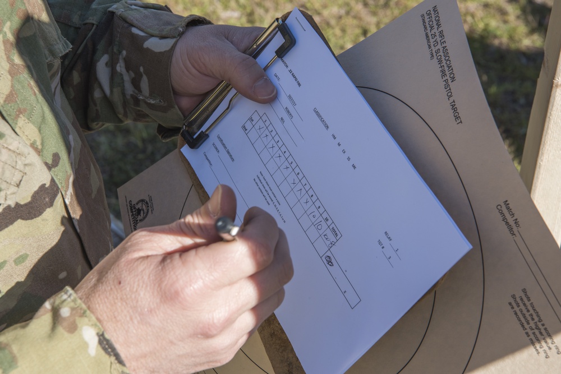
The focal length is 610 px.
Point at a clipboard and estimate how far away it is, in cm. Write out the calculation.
Pixel: (225, 87)
Opposite edges: (185, 141), (287, 24)
Size in pixels = √((287 - 185)² + (141 - 24)²) = 155 px
Actual size ≈ 11.9 cm
Depth = focal length · actual size / size in pixels = 610 · 11.9 / 155 = 46.8 cm
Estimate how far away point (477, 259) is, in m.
0.379
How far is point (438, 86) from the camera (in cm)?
38.5
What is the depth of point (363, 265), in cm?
37.8
